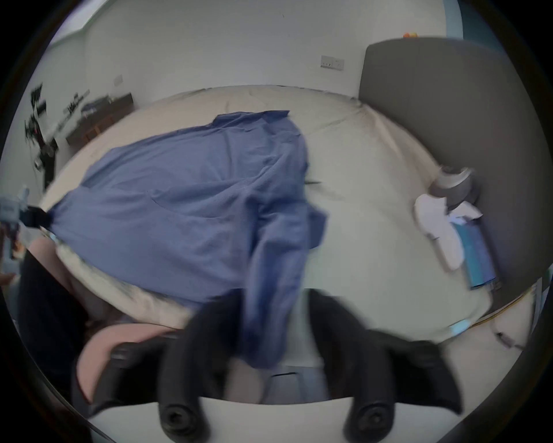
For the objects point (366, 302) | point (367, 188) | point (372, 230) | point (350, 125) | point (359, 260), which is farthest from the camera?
point (350, 125)

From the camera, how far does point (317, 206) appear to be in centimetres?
20.7

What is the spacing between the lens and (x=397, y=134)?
49.4 cm

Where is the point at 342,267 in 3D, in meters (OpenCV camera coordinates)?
(0.072, 0.050, 0.164)

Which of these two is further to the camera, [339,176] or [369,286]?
[339,176]

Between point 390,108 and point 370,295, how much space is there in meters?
0.841

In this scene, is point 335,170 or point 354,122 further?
point 354,122

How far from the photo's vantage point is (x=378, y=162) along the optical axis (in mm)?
331

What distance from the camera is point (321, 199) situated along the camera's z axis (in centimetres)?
21.4

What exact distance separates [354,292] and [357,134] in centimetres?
48.7

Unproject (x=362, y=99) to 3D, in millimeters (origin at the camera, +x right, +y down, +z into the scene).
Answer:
(580, -825, 799)

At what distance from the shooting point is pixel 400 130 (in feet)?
1.559

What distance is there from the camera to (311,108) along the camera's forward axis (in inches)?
20.85

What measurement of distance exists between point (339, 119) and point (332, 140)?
0.260 metres

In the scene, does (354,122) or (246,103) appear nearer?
(246,103)

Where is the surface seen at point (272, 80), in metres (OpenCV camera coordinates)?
(-0.030, -1.101, 0.960)

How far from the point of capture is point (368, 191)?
24.7cm

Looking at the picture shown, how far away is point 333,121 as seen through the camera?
46.5cm

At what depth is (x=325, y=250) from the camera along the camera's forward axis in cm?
17.3

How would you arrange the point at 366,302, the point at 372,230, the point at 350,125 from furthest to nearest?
1. the point at 350,125
2. the point at 372,230
3. the point at 366,302

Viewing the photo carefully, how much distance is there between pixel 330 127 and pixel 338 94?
98.1 cm

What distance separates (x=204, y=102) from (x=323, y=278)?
59.3cm

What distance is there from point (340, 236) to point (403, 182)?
0.914 ft
